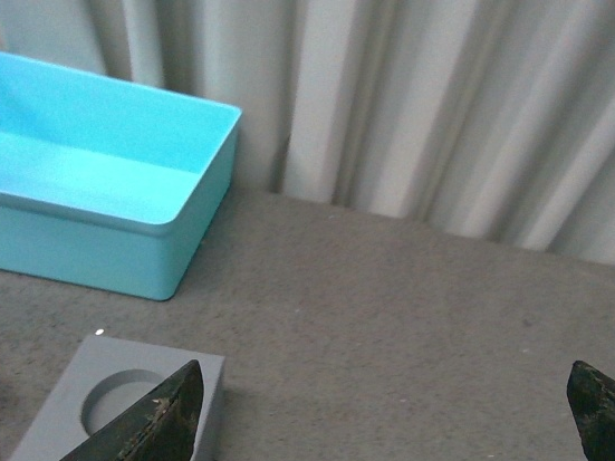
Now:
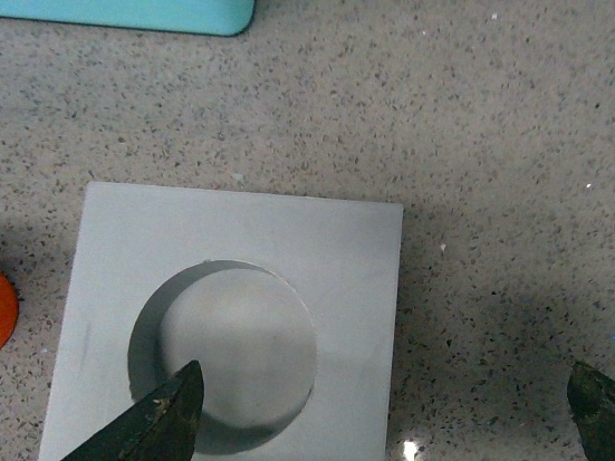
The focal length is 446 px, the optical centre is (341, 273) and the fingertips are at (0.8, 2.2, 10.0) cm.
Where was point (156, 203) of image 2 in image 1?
[116, 345]
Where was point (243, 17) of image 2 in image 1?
[169, 292]
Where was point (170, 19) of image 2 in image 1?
[127, 286]
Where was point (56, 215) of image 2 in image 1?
[20, 376]
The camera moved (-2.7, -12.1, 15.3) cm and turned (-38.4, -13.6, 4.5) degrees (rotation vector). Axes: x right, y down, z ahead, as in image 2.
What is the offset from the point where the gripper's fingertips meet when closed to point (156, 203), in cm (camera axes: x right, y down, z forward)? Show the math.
Match in image 1: (116, 345)
Lens distortion: small
Corrected for the turn = (116, 345) rotated by (38.4, 13.6, -4.5) degrees = (217, 45)
Shift in y = 45 - 203 = -158 px
Pixels from centre = 45 - 273 = -228 px
Depth = (focal length * move down - pixels from centre * move ahead) / shift = (446 * (-12.1) - (-228) * 15.3) / (-158) = (-5396.6 - (-3488.4)) / (-158) = -1908.2 / (-158) = 12.1 cm
Right of the camera = (x - centre x) * depth / focal length = (156 - 341) * 12.1 / 446 = -5.0 cm
Down from the camera = (y - centre y) * depth / focal length = (203 - 273) * 12.1 / 446 = -1.9 cm
From the fingertips = (right, down, depth) - fingertips = (-5.0, -1.9, 12.1) - (0.8, 2.2, 10.0) = (-5.8, -4.1, 2.1) cm
Would the fingertips close on that exact spot? no
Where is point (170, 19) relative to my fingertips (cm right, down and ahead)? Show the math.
Match in image 1: (127, 286)
Lens distortion: too large to triangulate
Estimated depth ~ 20.5 cm
Right of the camera ~ -8.0 cm
Down from the camera ~ -11.8 cm
From the fingertips = (right, down, depth) - fingertips = (-8.0, -11.8, 20.5) - (0.8, 2.2, 10.0) = (-8.8, -14.0, 10.5) cm
Would the fingertips close on that exact spot? no
